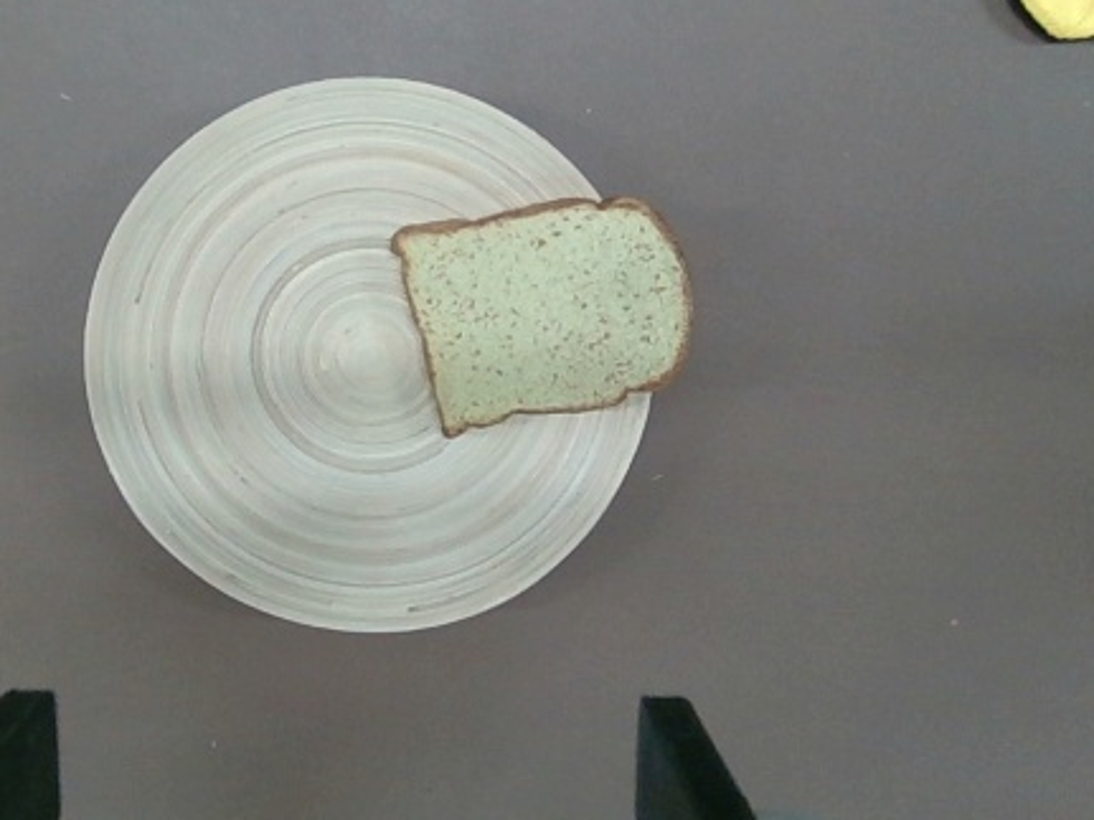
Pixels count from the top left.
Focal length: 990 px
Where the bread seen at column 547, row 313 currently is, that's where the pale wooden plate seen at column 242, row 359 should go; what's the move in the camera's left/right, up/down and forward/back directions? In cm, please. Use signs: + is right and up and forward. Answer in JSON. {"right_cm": 16.2, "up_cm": 2.4, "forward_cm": -3.6}
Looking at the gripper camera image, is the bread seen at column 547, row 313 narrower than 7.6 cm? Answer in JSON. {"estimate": false}
